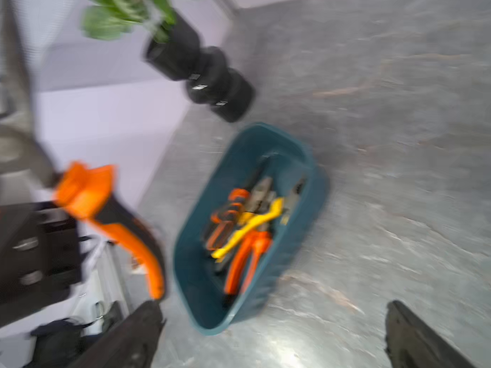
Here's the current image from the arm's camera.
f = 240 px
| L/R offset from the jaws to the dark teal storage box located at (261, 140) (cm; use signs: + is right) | -1.4 |
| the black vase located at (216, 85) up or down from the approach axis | up |
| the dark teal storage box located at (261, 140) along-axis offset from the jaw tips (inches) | 11.2 |
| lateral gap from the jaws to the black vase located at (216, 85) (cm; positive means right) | -9.5 |
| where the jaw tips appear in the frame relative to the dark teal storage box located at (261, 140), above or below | below |
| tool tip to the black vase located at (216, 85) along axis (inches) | 14.9 |
